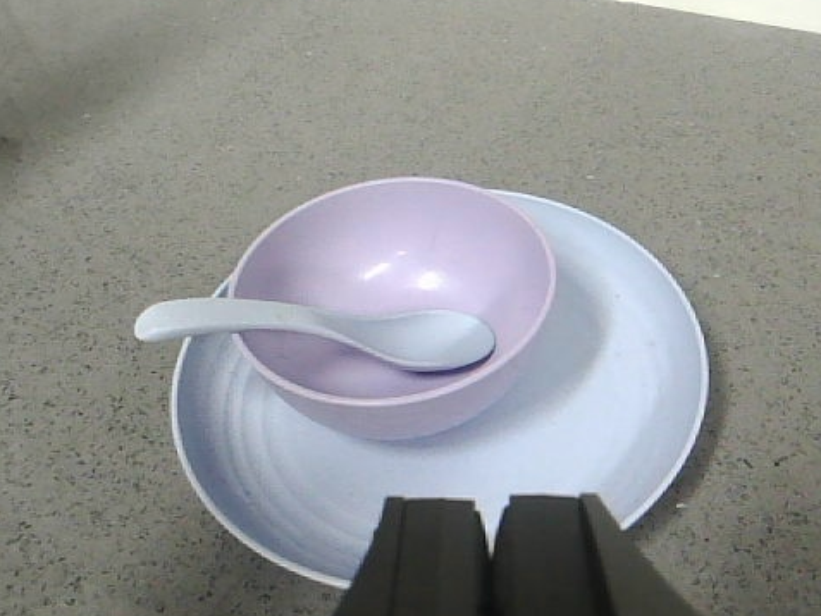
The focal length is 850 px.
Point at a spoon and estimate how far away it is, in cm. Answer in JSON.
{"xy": [415, 341], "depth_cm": 38.6}
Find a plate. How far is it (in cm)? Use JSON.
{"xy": [603, 412], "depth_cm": 36.5}
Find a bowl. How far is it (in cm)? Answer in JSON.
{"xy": [384, 246], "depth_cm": 40.3}
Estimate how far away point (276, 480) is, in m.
0.343
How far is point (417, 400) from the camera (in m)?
0.303
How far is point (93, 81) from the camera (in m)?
0.587
